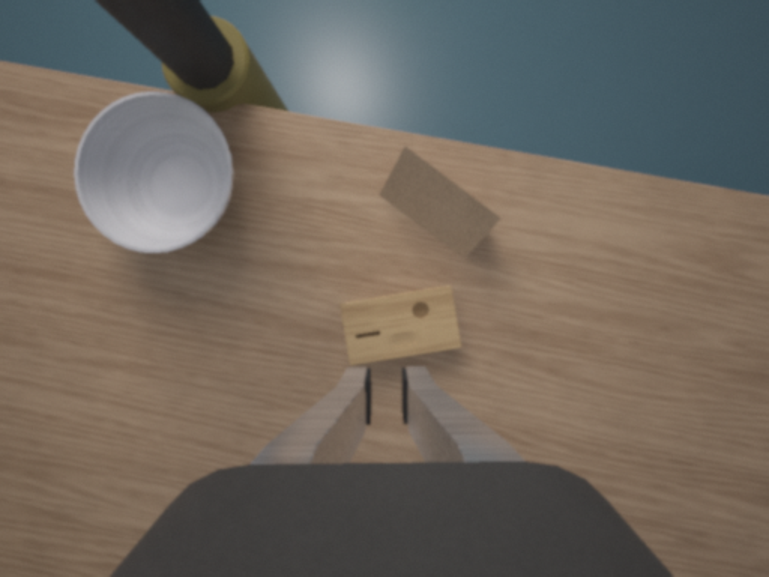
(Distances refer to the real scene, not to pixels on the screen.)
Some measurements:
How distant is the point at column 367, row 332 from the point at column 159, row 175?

about 27.4 centimeters

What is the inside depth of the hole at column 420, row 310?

about 0.7 centimeters

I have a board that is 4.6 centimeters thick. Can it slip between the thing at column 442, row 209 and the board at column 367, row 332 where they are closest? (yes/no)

no

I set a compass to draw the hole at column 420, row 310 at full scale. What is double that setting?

about 1.7 centimeters

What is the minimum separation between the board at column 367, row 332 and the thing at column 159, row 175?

about 14.0 centimeters

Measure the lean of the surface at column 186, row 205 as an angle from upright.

about 89 degrees

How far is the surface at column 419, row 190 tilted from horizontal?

about 47 degrees

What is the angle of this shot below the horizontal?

about 88 degrees

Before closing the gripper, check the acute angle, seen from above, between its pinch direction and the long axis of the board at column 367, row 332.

about 9 degrees

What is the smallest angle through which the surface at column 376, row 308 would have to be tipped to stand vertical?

about 90 degrees

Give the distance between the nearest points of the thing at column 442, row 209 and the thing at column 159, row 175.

about 14.3 centimeters

